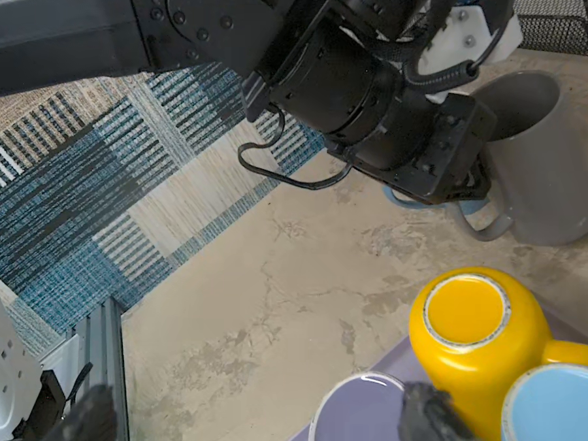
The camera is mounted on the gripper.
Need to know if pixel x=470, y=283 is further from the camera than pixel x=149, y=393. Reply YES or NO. NO.
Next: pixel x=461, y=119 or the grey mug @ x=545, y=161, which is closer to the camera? The closer one is pixel x=461, y=119.
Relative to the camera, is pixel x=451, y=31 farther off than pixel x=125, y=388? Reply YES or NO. NO.
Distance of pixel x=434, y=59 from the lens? Estimated at 29.8 centimetres.
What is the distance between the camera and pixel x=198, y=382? Roughly 51.9 centimetres.
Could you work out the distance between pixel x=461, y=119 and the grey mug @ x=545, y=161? approx 10.1 centimetres
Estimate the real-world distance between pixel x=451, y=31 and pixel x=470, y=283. ~15.7 centimetres
